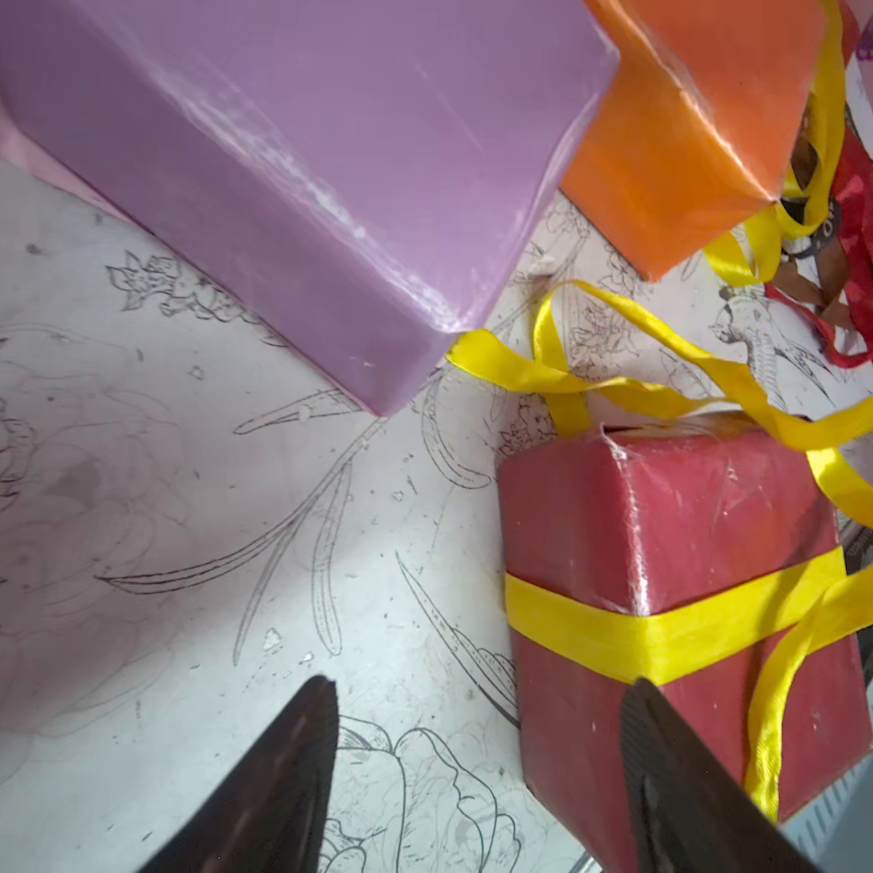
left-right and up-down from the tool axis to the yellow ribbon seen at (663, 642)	2.2 in right, 1.5 in down
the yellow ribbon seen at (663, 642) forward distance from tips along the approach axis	1.8 in
